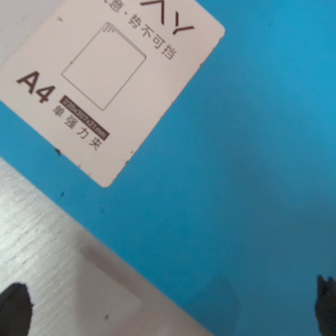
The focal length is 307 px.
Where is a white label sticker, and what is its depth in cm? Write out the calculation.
Position in the image: (103, 61)
Opposite edges: (55, 11), (164, 111)
Apparent size = √((164 - 55)² + (111 - 11)²) = 148 px
Physical size ≈ 5.8 cm
Depth = focal length · physical size / apparent size = 307 · 5.8 / 148 = 12.0 cm
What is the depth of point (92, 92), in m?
0.117
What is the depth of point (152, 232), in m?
0.117
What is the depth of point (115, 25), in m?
0.123
